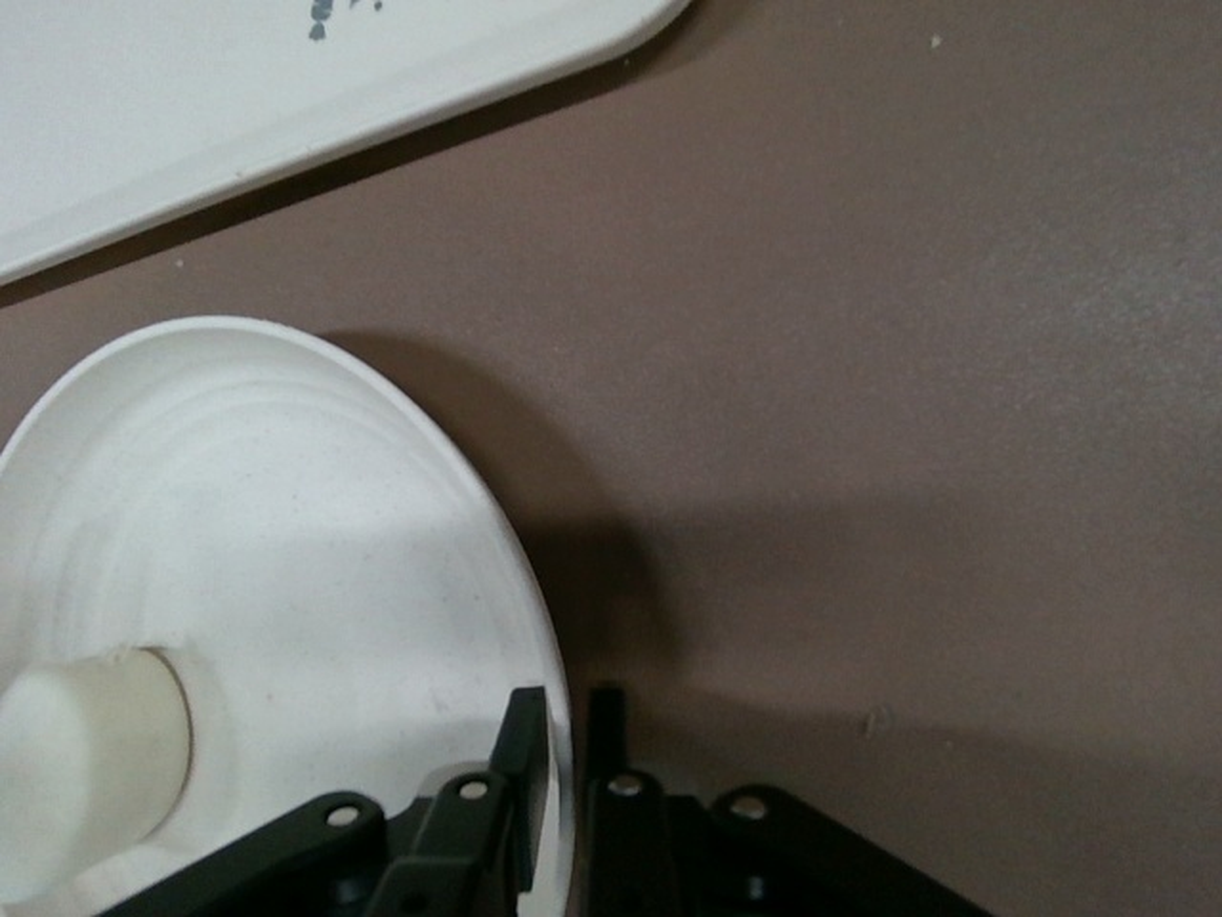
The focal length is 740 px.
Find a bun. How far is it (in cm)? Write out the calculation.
Position in the image: (86, 755)
Edges: (96, 658), (96, 862)
Size in the image = 862 − 658 = 204 px
Actual size ≈ 5.1 cm
Depth = focal length × actual size ÷ size in the image = 740 × 5.1 ÷ 204 = 18.5 cm
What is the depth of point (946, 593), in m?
0.141
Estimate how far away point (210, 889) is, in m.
0.094
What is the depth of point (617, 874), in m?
0.090
